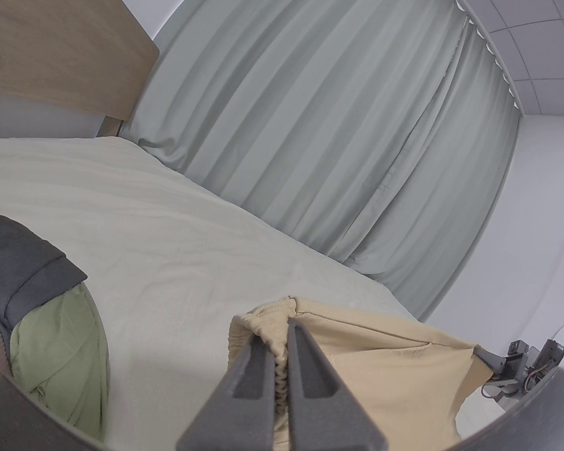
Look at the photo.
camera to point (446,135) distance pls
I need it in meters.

1.122

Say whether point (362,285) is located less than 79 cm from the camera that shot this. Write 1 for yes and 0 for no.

0

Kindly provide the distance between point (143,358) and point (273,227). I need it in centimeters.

93.5

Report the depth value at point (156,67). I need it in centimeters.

68.1

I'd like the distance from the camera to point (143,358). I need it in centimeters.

16.1

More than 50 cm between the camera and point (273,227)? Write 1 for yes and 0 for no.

1

